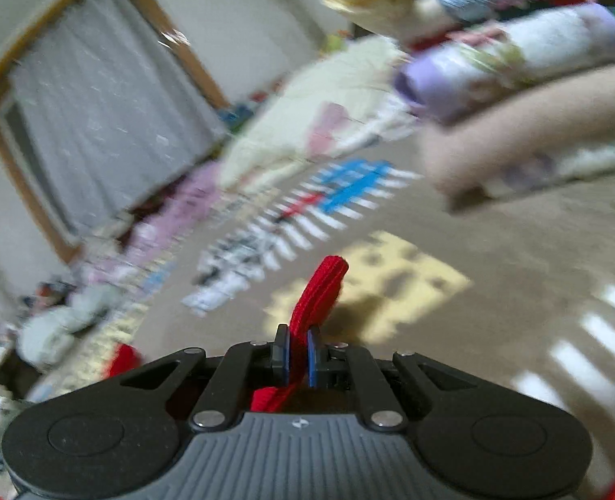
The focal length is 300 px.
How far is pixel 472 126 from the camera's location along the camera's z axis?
0.17 meters

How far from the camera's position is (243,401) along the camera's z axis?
2.50 inches

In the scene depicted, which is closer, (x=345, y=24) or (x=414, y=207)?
(x=414, y=207)

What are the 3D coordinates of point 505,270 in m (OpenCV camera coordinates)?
(0.110, 0.011, 0.142)

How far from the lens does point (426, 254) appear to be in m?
0.20

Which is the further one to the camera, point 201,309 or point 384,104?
point 384,104

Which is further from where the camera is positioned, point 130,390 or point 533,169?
point 533,169

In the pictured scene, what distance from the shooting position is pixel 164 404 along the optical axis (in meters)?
0.06

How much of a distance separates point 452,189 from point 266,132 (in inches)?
30.69

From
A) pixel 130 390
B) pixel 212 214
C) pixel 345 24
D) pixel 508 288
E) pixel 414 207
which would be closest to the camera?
pixel 130 390

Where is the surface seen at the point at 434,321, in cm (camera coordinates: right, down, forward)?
(6.8, 3.7, 14.8)

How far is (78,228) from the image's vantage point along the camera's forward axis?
1.51m

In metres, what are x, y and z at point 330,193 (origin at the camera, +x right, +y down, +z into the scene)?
(0.034, -0.082, 0.438)

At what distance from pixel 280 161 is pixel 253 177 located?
0.514 feet

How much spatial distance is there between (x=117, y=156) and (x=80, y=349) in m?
1.25

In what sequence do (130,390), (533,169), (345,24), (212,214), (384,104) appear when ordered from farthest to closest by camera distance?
(345,24) > (212,214) > (384,104) > (533,169) > (130,390)

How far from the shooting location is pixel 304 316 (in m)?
0.14

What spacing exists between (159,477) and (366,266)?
209 millimetres

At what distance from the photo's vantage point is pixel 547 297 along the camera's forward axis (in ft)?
0.36

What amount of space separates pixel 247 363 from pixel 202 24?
80.13 inches

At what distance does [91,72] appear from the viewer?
125.7 cm

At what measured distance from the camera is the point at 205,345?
10.61 inches

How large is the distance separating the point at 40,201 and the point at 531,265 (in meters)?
2.41
